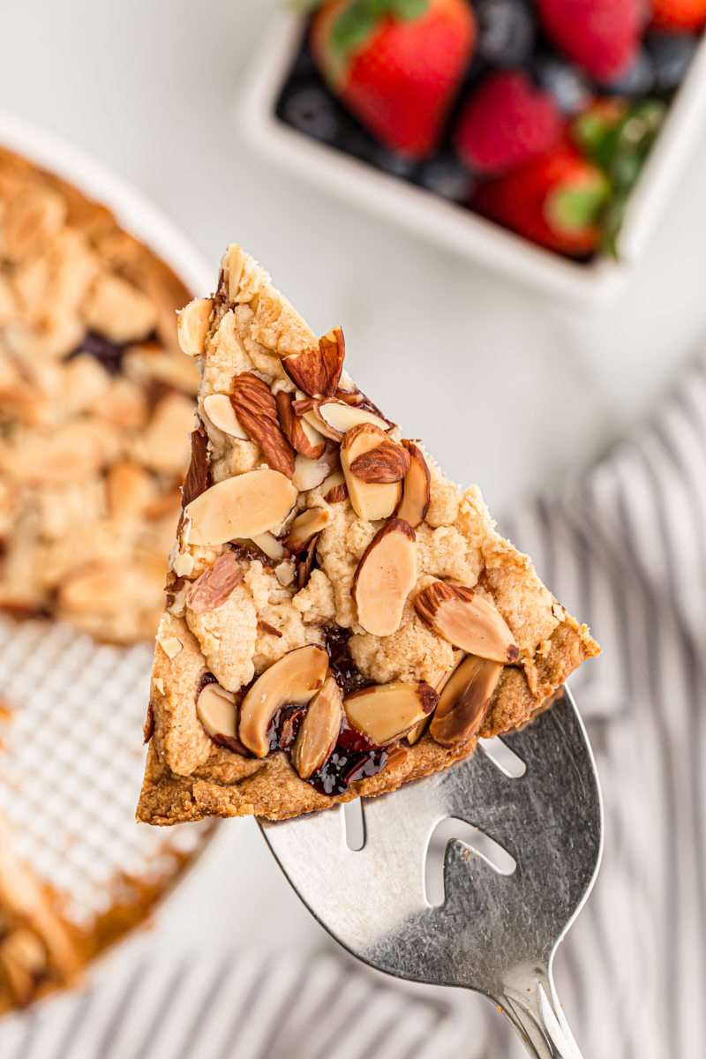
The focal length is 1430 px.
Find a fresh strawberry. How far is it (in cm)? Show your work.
Location: (550, 201)
Endpoints: (474, 194), (603, 206)
Size in pixels = √((603 − 474)² + (206 − 194)²) = 130 px
True size ≈ 3.5 cm
Distance from the camera = focal length × true size ÷ size in pixels = 1430 × 3.5 ÷ 130 = 38.5 cm
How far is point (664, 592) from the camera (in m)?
0.405
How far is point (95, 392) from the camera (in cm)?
36.0
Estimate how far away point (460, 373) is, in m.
0.419
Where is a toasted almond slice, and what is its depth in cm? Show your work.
Location: (281, 693)
Endpoints: (240, 740), (319, 647)
Size in pixels = √((319 − 240)² + (740 − 647)²) = 122 px
True size ≈ 2.1 cm
Distance from the camera = focal length × true size ÷ size in pixels = 1430 × 2.1 ÷ 122 = 24.6 cm
